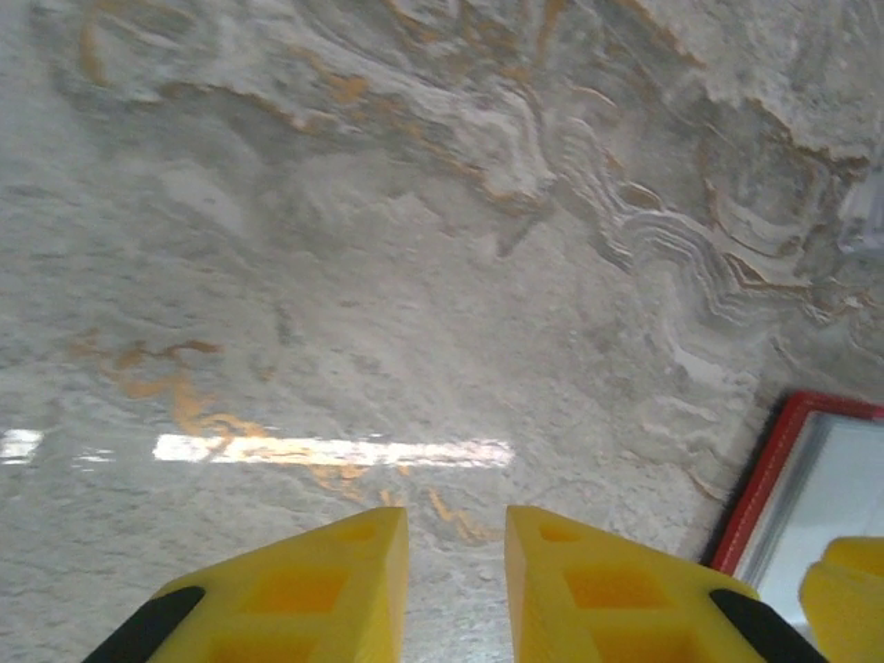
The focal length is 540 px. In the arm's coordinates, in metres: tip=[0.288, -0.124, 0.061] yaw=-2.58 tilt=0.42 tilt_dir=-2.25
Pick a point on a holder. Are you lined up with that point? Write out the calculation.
Holder: at (774, 477)
Going straight down, the gripper lands at: (379, 415)
Gap right in the picture ≈ 0.149 m
Gap up in the picture ≈ -0.052 m
Picture right, in the arm's axes = (cos(yaw), sin(yaw)) = (cos(-2.58), sin(-2.58)) = (-0.846, -0.533)
Picture up, in the arm's axes = (-sin(yaw), cos(yaw)) = (0.533, -0.846)
Move = gap right × picture right + gap up × picture up = 0.149 × (-0.846, -0.533) + (-0.052) × (0.533, -0.846) = (-0.154, -0.035) m
Goal = tip + move = (0.288, -0.124) + (-0.154, -0.035) = (0.134, -0.159) m
Length of the move = √((-0.154)² + (-0.035)²) = 0.158 m
Lined up (within 0.02 m)? 0.158 ≥ 0.02, so no
